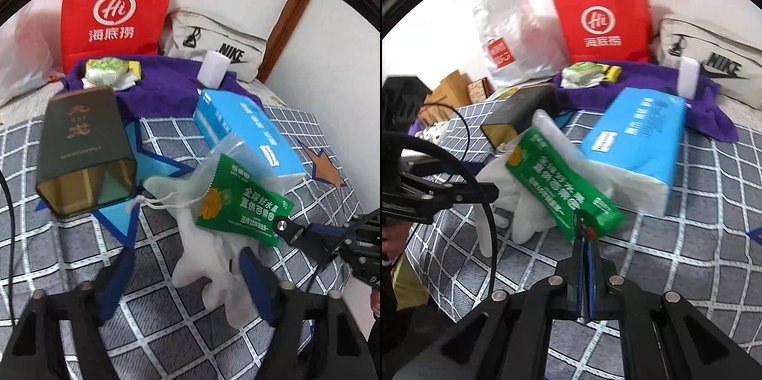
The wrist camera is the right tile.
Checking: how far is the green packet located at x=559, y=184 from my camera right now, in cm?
roughly 15.9 centimeters
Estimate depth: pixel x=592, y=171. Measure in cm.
roughly 14.8 centimeters
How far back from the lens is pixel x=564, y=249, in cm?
roughly 16.6 centimeters
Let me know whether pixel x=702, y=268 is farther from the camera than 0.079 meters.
yep
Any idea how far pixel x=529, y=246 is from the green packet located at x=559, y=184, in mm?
roughly 73 millimeters
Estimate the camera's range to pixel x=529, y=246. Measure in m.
roughly 0.176 meters
